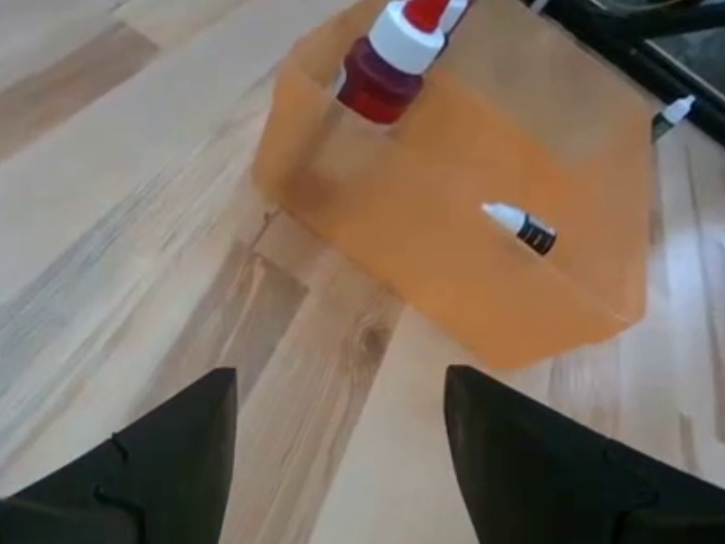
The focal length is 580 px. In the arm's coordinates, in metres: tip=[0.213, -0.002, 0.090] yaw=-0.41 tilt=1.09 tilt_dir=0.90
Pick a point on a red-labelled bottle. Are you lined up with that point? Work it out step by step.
Red-labelled bottle: at (390, 57)
Spot straight below the gripper: (184, 537)
Error right in the image ≈ 0.032 m
Error up in the image ≈ 0.157 m
Image right, in the arm's axes = (cos(yaw), sin(yaw)) = (cos(-0.41), sin(-0.41)) = (0.917, -0.399)
Image up, in the arm's axes = (-sin(yaw), cos(yaw)) = (0.399, 0.917)
Move = error right × image right + error up × image up = 0.032 × (0.917, -0.399) + 0.157 × (0.399, 0.917) = (0.092, 0.131) m
New position = tip + move = (0.213, -0.002) + (0.092, 0.131) = (0.305, 0.129) m
Distance to move = √(0.092² + 0.131²) = 0.160 m
Lined up (within 0.02 m)? 0.160 ≥ 0.02, so no
